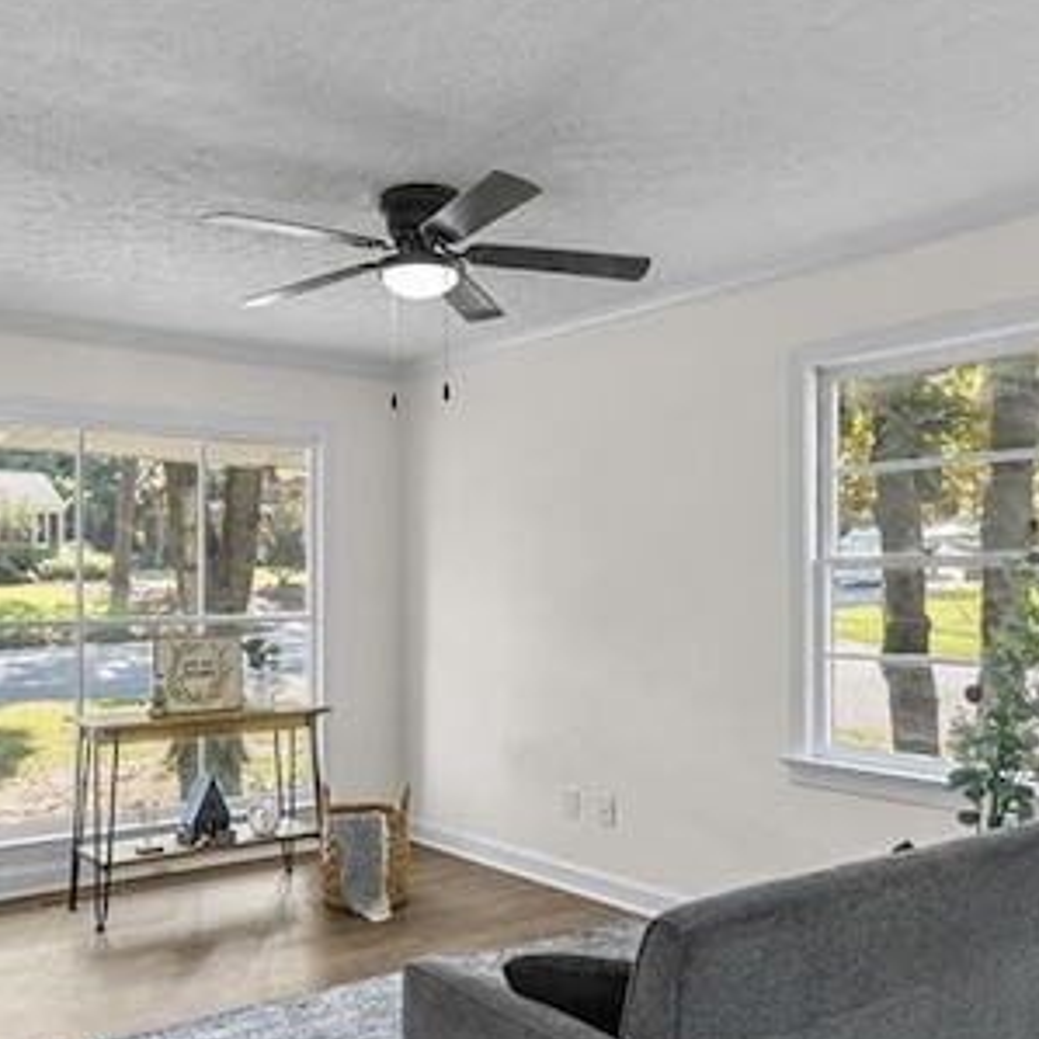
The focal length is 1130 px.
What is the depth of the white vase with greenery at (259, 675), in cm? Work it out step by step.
Opposite edges: (259, 634), (262, 707)
Actual span: about 34.6 cm
Apparent span = sqrt((262 - 259)^2 + (707 - 634)^2) = 73 px
Distance from the camera = focal length * actual span / apparent span = 1130 * 34.6 / 73 = 535.6 cm
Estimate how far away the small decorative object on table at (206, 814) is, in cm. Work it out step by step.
Opposite edges: (206, 771), (206, 847)
Actual span: about 31.9 cm
Apparent span = 847 - 771 = 76 px
Distance from the camera = focal length * actual span / apparent span = 1130 * 31.9 / 76 = 474.3 cm
